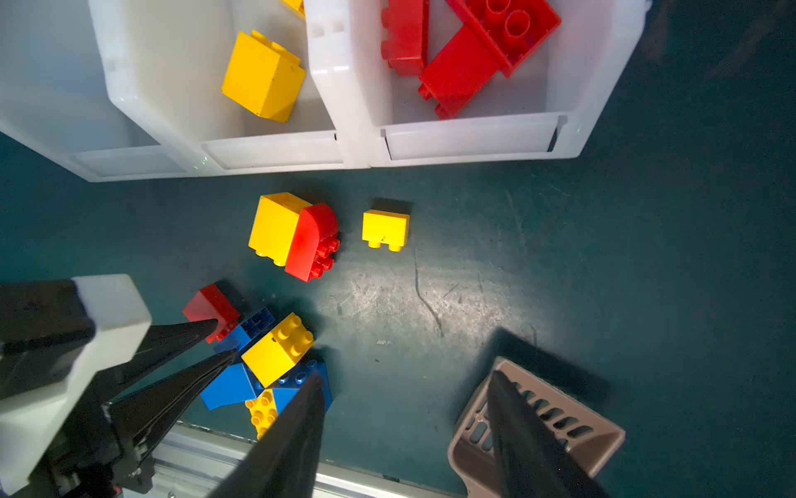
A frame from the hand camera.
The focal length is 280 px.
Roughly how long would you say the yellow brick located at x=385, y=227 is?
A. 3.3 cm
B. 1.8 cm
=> A. 3.3 cm
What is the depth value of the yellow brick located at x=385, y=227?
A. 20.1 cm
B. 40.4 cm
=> A. 20.1 cm
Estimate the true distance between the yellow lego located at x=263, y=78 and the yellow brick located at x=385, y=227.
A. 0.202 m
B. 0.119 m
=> B. 0.119 m
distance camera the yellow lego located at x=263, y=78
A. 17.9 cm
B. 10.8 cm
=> A. 17.9 cm
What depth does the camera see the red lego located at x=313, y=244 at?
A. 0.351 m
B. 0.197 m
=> B. 0.197 m
